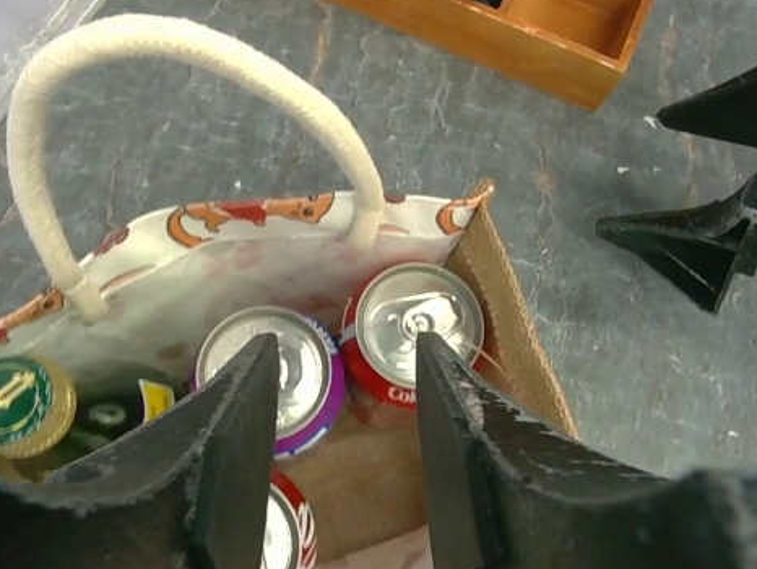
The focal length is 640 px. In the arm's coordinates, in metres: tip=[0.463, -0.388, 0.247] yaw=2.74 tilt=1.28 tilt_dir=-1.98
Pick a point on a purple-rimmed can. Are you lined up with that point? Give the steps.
Purple-rimmed can: pixel (314, 390)
Spot straight below the gripper: (339, 449)
Offset right in the image ~ -0.010 m
Offset up in the image ~ 0.011 m
Image right, in the arm's axes = (cos(yaw), sin(yaw)) = (cos(2.74), sin(2.74)) = (-0.920, 0.391)
Image up, in the arm's axes = (-sin(yaw), cos(yaw)) = (-0.391, -0.920)
Move = offset right * image right + offset up * image up = -0.010 * (-0.920, 0.391) + 0.011 * (-0.391, -0.920) = (0.005, -0.014) m
Goal = tip + move = (0.463, -0.388) + (0.005, -0.014) = (0.468, -0.402) m
Distance to move = sqrt(0.005**2 + (-0.014)**2) = 0.015 m
Lined up (within 0.02 m)? 0.015 < 0.02, so yes
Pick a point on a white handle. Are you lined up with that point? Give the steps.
White handle: pixel (122, 34)
Spot straight below the gripper: (339, 449)
Offset right in the image ~ -0.052 m
Offset up in the image ~ 0.065 m
Image right, in the arm's axes = (cos(yaw), sin(yaw)) = (cos(2.74), sin(2.74)) = (-0.920, 0.391)
Image up, in the arm's axes = (-sin(yaw), cos(yaw)) = (-0.391, -0.920)
Move = offset right * image right + offset up * image up = -0.052 * (-0.920, 0.391) + 0.065 * (-0.391, -0.920) = (0.022, -0.080) m
Goal = tip + move = (0.463, -0.388) + (0.022, -0.080) = (0.485, -0.468) m
Distance to move = sqrt(0.022**2 + (-0.080)**2) = 0.083 m
Lined up (within 0.02 m)? 0.083 >= 0.02, so no
